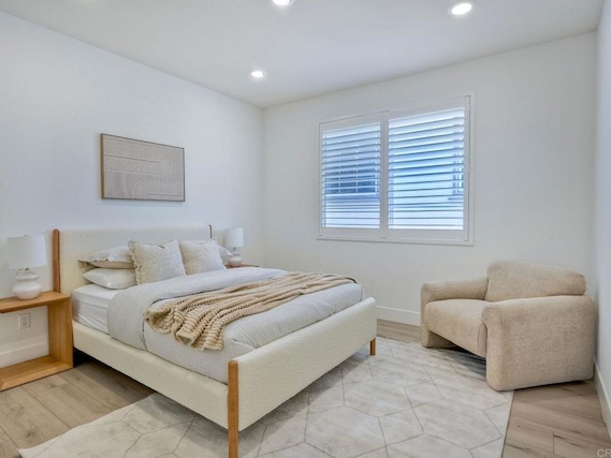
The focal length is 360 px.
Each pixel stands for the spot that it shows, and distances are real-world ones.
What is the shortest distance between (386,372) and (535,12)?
286cm

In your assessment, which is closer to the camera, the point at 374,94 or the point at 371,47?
the point at 371,47

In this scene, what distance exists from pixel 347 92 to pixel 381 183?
1183 mm

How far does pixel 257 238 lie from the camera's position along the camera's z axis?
4984 mm

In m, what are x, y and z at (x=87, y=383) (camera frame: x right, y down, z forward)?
(-1.55, 1.10, 2.50)

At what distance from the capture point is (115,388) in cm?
245

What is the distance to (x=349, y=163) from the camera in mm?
4286

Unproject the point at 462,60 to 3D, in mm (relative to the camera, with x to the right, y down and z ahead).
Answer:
(1492, -1610, 3523)

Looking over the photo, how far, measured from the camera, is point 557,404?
233cm

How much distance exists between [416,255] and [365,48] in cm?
209

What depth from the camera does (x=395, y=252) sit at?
402cm

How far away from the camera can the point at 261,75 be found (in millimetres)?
3791

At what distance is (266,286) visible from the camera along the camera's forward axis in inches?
105

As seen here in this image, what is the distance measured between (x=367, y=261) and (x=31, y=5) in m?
3.73

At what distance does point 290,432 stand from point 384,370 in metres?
1.06

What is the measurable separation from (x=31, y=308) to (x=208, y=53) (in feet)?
8.48

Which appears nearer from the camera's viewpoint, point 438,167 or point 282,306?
point 282,306

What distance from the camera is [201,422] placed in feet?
6.76

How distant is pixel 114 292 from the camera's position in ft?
9.12

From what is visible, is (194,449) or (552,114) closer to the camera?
(194,449)

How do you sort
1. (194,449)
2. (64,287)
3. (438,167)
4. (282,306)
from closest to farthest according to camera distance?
1. (194,449)
2. (282,306)
3. (64,287)
4. (438,167)

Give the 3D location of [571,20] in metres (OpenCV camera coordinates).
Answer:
(2.02, -1.58, 2.84)

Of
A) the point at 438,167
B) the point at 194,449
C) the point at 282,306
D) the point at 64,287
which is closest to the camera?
the point at 194,449
